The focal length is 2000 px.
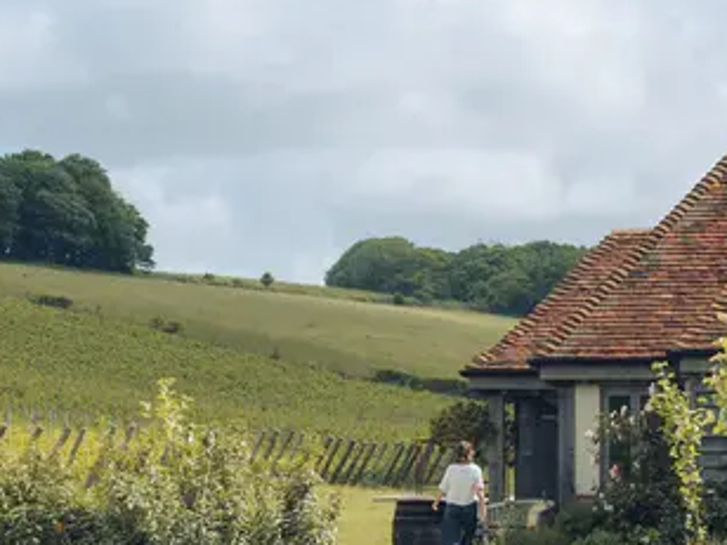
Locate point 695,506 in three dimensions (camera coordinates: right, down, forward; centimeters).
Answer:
(416, 293, 2513)

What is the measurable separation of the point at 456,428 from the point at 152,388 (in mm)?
42302

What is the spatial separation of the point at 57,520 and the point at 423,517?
358 inches

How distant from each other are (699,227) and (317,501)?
1392 centimetres

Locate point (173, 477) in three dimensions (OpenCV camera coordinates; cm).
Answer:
(-180, 195, 1889)

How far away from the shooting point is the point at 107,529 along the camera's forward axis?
18.9 meters

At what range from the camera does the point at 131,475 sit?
19049mm

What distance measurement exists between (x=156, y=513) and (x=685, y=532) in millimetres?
10184

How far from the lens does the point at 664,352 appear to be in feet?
95.2

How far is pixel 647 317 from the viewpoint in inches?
1190

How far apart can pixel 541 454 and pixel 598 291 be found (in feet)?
13.9

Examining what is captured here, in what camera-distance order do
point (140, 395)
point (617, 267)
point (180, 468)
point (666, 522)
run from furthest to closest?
point (140, 395)
point (617, 267)
point (666, 522)
point (180, 468)

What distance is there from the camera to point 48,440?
174ft

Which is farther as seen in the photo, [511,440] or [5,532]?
[511,440]

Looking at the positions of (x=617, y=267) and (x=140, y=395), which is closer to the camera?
(x=617, y=267)

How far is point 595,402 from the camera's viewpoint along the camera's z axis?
3042cm

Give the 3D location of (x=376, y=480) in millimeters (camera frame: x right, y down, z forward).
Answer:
(385, 6166, 59247)

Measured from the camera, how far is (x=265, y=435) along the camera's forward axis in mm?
60375

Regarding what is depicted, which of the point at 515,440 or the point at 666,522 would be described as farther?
the point at 515,440

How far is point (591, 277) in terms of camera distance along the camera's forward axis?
36410 mm

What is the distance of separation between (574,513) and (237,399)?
50.2 metres

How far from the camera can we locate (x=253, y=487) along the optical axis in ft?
61.5

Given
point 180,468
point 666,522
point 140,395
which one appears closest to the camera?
point 180,468
